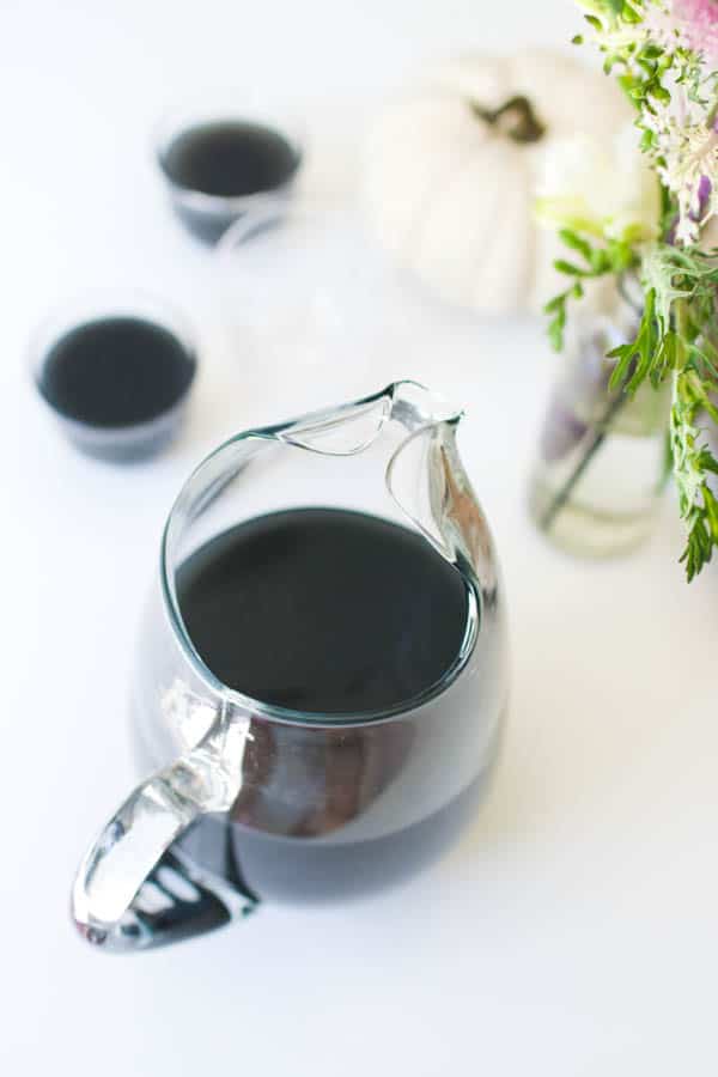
Is the breadth of the white pumpkin seen at [480, 172] smaller than 20 cm?
Answer: yes
The glass pitcher seen at [287, 754] — how long is it?
Answer: 21.8 cm
Estimate the small glass cup seen at [131, 430]'s real width, not how big it looks in the image.
Answer: 8.1 cm
depth of the white pumpkin seen at [480, 172]
Answer: 93.8 cm
Estimate the glass vase seen at [601, 446]'s real width, not how big it looks in the image.
Answer: 5.6 cm
Before I pick it up, is the glass pitcher seen at [287, 754] wider than 20 cm?
Answer: no
